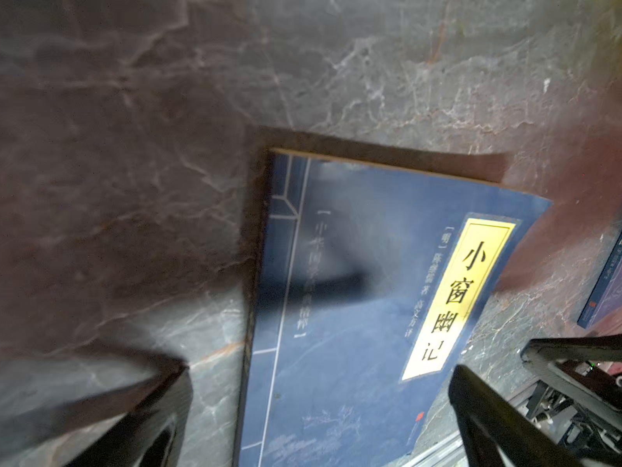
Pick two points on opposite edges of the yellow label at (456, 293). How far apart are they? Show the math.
Real size ~ 9.0 cm
Endpoints: (417, 376), (492, 220)
Apparent size = sqrt((492 - 417)**2 + (376 - 220)**2) = 173 px
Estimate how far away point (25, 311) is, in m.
0.07
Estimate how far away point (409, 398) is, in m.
0.16
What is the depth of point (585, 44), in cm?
12.7
